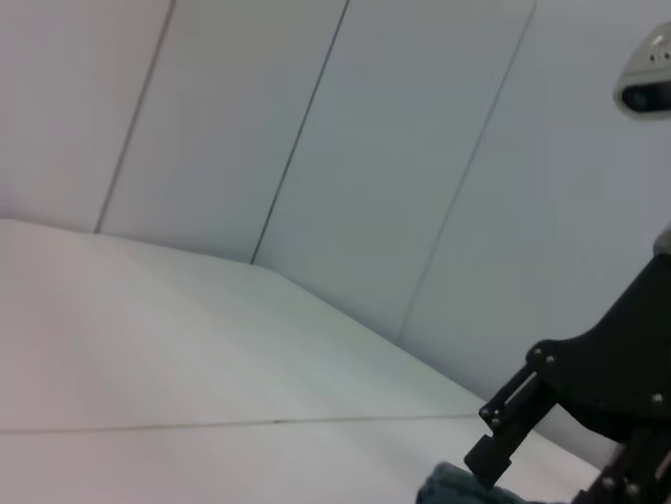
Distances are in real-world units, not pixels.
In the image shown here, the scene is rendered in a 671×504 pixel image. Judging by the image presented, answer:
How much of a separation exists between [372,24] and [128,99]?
19.85 inches

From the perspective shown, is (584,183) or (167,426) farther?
(584,183)

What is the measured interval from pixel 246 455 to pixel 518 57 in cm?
84.7

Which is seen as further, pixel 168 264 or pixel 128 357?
pixel 168 264

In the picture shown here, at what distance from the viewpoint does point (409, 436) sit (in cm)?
71.2

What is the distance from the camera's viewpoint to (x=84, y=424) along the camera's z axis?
47.5 centimetres

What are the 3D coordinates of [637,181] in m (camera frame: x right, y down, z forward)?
(0.456, -0.110, 0.953)

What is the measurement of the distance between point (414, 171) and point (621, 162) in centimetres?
35.4

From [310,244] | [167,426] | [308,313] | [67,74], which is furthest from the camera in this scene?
[310,244]

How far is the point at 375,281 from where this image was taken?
121.6 cm

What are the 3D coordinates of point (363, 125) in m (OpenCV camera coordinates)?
(0.067, -0.255, 1.253)

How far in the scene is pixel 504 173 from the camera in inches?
42.71

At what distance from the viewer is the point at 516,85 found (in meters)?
1.088

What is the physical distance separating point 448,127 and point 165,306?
0.611 metres

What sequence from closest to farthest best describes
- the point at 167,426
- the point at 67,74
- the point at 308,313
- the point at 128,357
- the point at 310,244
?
1. the point at 167,426
2. the point at 128,357
3. the point at 67,74
4. the point at 308,313
5. the point at 310,244

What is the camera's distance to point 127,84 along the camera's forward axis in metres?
1.015

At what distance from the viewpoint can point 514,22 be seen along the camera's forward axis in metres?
1.099

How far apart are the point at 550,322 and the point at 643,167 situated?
0.878ft

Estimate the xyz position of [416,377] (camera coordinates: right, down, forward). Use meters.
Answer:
(0.134, 0.186, 0.976)

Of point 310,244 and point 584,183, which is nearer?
point 584,183

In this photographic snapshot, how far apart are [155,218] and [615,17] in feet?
2.705

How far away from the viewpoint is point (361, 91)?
1.259m

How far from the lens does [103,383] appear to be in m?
0.550
